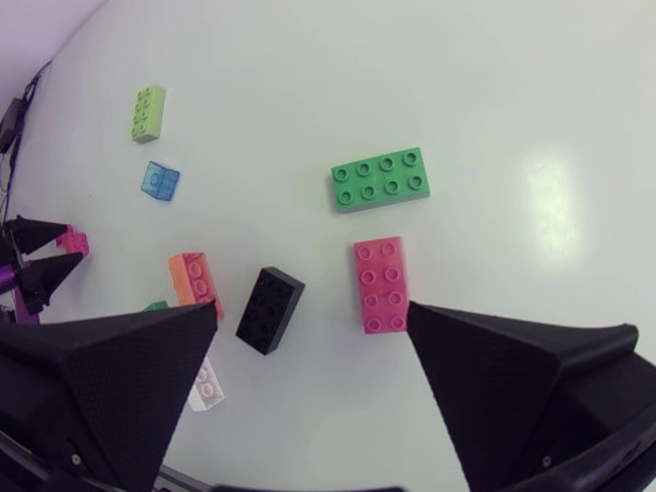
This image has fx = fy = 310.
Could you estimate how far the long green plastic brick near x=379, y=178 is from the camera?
20.0 cm
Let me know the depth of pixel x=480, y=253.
19.7 cm
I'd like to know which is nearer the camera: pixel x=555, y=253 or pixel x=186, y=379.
pixel x=186, y=379
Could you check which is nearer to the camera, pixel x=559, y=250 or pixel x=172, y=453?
pixel x=559, y=250
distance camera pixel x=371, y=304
20.2 cm
